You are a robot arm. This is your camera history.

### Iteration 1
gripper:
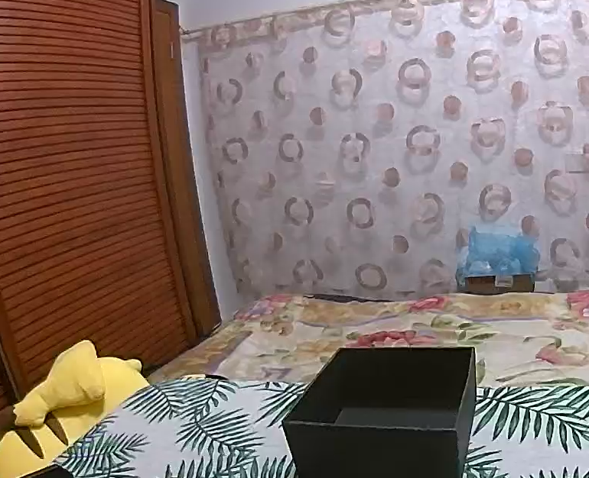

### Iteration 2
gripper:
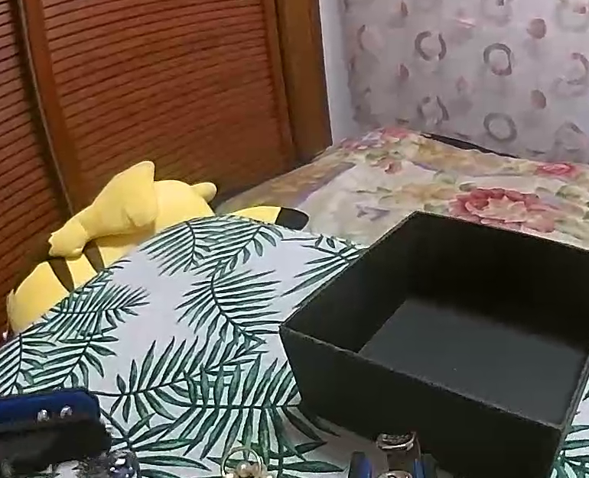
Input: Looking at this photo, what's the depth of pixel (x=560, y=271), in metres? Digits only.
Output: 0.23
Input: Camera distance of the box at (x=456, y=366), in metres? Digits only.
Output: 0.24
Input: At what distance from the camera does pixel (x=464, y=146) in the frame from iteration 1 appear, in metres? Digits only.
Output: 2.04
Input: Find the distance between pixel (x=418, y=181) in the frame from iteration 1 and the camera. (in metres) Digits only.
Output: 2.15
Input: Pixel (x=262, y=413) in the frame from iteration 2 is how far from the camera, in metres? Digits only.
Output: 0.24
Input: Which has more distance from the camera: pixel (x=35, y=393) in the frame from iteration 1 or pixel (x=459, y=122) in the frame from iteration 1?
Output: pixel (x=459, y=122) in the frame from iteration 1
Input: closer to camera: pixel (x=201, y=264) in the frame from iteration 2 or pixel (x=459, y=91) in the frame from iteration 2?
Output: pixel (x=201, y=264) in the frame from iteration 2
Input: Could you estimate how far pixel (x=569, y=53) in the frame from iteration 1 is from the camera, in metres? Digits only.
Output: 1.76
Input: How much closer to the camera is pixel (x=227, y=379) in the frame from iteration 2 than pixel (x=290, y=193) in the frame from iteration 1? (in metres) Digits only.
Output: 2.12
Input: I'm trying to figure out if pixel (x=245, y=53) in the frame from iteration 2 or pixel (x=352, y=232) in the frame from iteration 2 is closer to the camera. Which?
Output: pixel (x=352, y=232) in the frame from iteration 2
